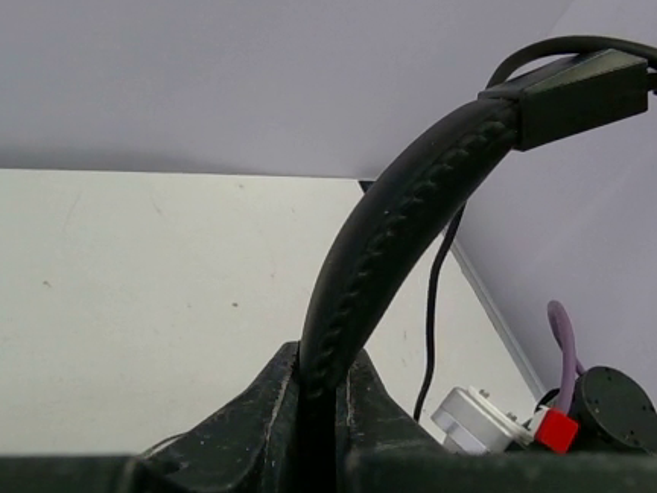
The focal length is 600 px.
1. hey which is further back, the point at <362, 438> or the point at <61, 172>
It would be the point at <61, 172>.
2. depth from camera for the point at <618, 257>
It's about 0.789 metres away.
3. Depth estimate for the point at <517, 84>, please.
Roughly 0.113 metres from the viewpoint.
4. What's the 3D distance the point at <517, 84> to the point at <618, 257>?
That's roughly 0.765 metres.
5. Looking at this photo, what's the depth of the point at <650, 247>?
0.752 metres.
